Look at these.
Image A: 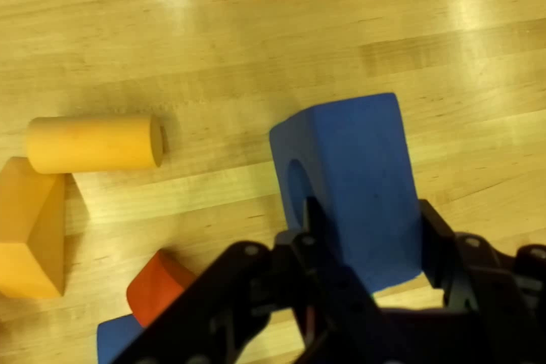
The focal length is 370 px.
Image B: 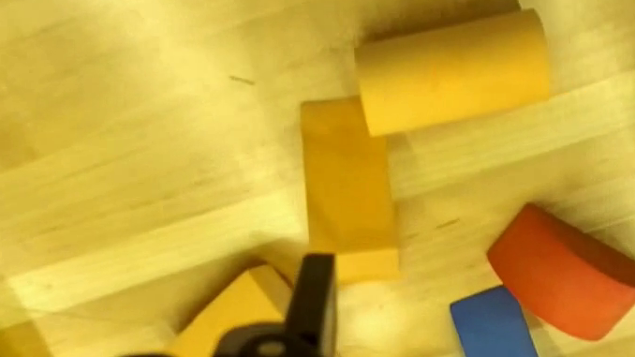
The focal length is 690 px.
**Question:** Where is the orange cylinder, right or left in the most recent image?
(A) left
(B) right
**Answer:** B

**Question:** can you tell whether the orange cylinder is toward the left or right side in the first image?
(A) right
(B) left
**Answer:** B

